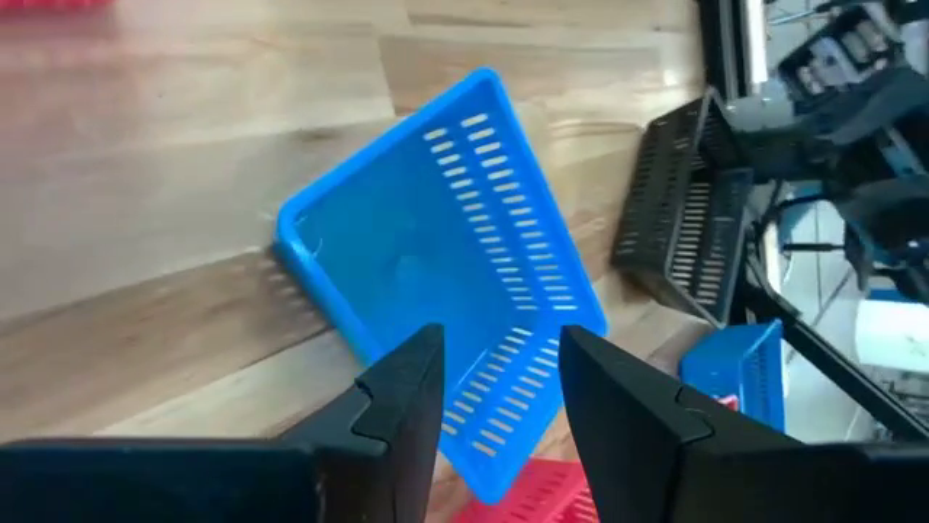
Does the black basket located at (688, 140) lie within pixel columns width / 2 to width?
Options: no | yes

yes

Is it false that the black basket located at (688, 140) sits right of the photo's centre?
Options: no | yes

no

